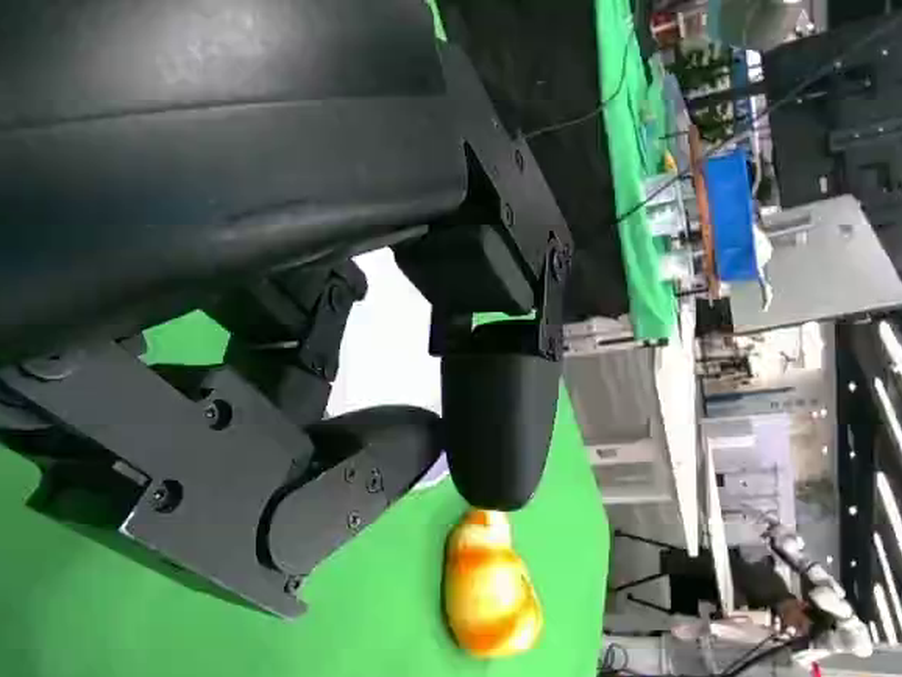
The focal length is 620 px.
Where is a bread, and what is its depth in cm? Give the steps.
Pixel: (492, 585)
Endpoints: (462, 519), (507, 655)
Size in the image = √((507 − 462)² + (655 − 519)²) = 143 px
True size ≈ 9.0 cm
Depth = focal length × true size / size in the image = 620 × 9.0 / 143 = 39.0 cm
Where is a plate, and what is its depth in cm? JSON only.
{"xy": [381, 336], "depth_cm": 35.8}
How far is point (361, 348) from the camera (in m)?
0.34
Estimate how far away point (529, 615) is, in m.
0.40
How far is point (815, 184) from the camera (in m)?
2.22
